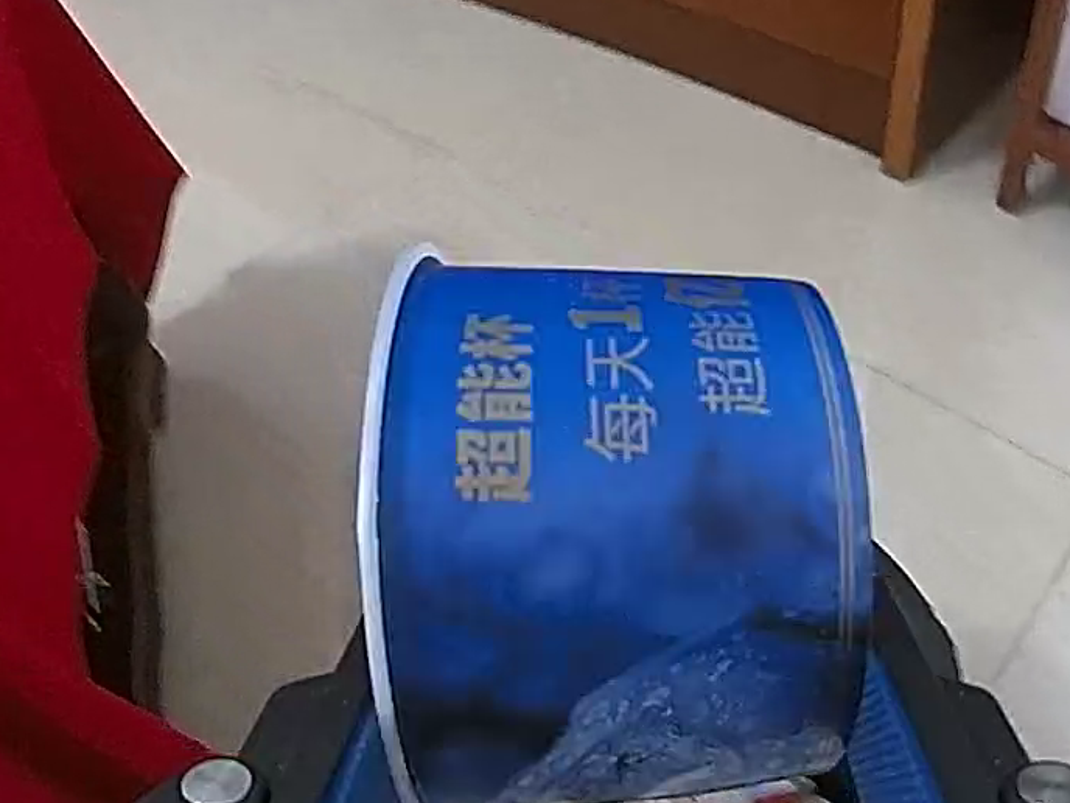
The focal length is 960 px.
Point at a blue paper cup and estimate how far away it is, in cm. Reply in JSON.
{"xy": [613, 478], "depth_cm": 9.7}
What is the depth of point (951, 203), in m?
0.940
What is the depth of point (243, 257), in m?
0.937
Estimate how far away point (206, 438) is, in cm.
77.0
